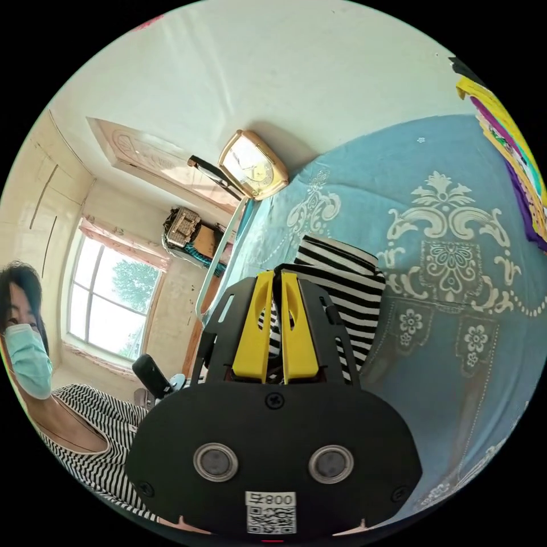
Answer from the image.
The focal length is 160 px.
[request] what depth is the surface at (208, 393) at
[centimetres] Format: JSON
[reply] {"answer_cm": 4.5}
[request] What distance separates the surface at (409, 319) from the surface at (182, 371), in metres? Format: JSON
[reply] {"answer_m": 4.602}
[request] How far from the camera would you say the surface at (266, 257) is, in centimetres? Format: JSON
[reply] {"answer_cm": 72.7}
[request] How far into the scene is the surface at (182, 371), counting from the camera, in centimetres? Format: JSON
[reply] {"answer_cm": 322.6}
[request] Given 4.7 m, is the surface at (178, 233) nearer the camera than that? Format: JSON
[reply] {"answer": true}
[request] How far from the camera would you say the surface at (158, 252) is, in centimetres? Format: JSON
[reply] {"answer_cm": 262.1}
